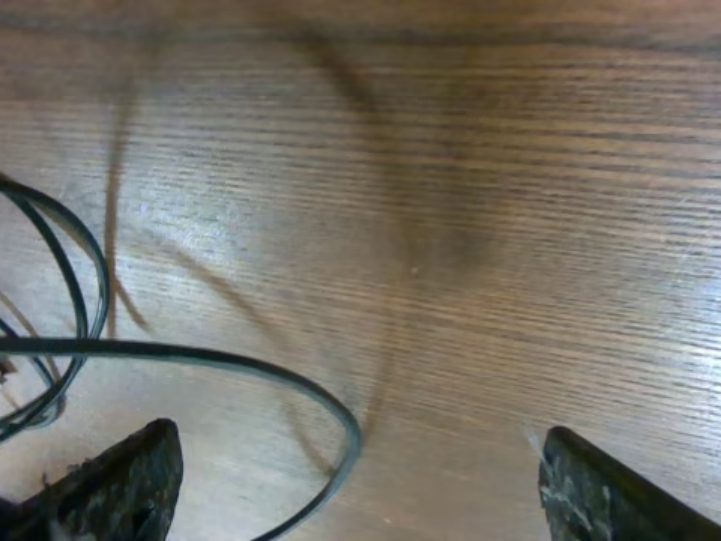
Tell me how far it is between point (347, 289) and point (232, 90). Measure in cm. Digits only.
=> 5.9
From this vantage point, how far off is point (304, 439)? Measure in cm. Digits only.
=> 18.5
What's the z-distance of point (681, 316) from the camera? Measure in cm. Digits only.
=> 10.7
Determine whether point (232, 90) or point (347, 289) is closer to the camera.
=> point (232, 90)
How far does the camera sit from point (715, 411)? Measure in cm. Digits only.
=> 11.6
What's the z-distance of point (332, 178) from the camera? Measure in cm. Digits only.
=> 12.0
